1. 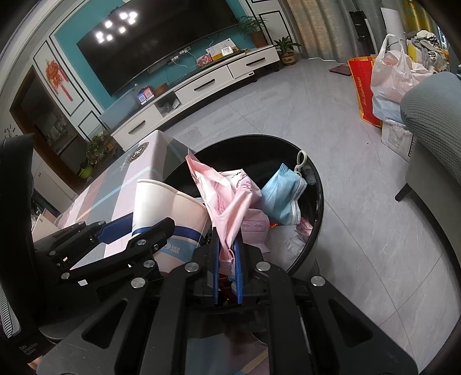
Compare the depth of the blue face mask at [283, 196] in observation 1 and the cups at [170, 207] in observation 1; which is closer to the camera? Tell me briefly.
Closer: the cups
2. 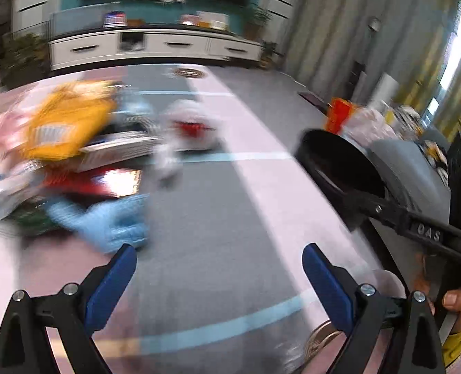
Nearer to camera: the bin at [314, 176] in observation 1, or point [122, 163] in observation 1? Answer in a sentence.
The bin at [314, 176] in observation 1 is in front.
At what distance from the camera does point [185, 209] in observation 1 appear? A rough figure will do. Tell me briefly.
Roughly 17 centimetres.
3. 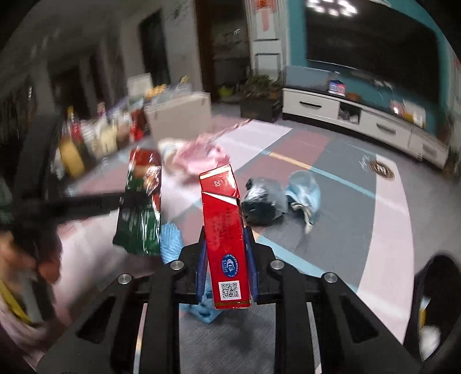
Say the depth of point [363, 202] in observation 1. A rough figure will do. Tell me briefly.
49 centimetres, roughly.
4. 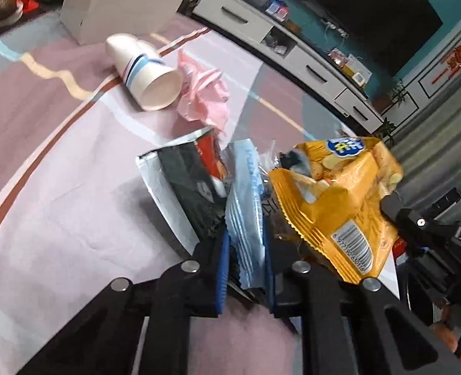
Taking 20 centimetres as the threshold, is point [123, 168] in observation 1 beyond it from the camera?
yes
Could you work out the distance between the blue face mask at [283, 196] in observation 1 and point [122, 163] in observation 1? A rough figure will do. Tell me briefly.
About 48 centimetres, straight-line.
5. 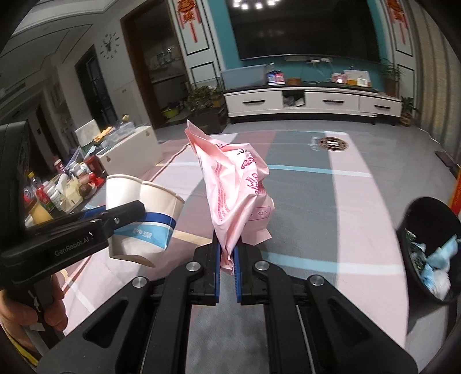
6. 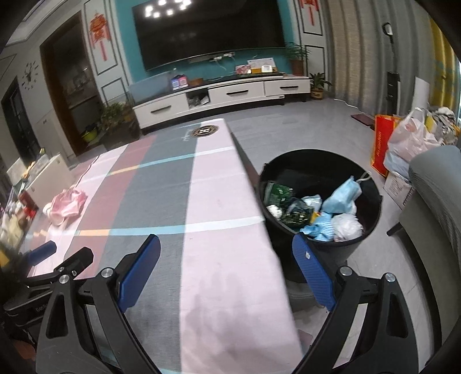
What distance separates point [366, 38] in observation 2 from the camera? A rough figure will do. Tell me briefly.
Depth: 137 centimetres.
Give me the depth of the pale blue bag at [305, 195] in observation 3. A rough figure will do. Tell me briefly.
About 24 centimetres from the camera.
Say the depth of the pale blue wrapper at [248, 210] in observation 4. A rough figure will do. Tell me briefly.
Depth: 11 centimetres.
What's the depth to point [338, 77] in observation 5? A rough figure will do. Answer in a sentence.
Its depth is about 142 centimetres.
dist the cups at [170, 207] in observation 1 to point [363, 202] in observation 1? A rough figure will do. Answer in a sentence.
My estimate is 62 centimetres.
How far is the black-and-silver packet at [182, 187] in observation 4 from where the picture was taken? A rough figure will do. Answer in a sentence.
I'd say 14 centimetres.
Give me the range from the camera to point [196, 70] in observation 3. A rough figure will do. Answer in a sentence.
That's 244 centimetres.
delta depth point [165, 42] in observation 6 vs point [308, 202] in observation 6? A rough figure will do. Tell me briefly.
102 centimetres behind.
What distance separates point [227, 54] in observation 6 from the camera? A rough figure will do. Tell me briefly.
Somewhere near 162 centimetres.
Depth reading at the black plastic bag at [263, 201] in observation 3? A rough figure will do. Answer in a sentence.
The depth is 22 centimetres.
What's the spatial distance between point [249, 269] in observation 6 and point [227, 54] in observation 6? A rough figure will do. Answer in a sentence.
It comes to 217 centimetres.
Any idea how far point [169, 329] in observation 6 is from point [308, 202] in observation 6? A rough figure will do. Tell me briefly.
35 centimetres
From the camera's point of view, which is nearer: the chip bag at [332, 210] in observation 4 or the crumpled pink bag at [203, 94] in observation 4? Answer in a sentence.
The chip bag is nearer the lens.
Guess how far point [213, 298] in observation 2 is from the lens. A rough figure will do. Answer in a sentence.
That's 17 centimetres.
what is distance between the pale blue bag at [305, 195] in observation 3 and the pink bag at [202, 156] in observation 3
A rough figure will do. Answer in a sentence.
It comes to 20 centimetres.
